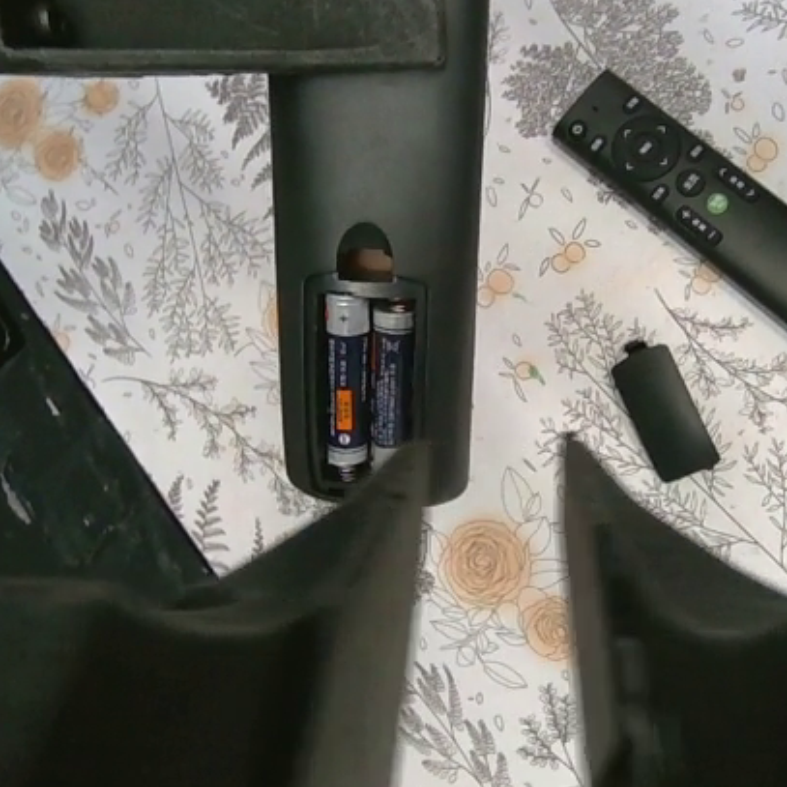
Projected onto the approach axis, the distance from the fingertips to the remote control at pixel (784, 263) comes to 6.0 in.
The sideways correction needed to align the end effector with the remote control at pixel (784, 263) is 4.7 in to the right.
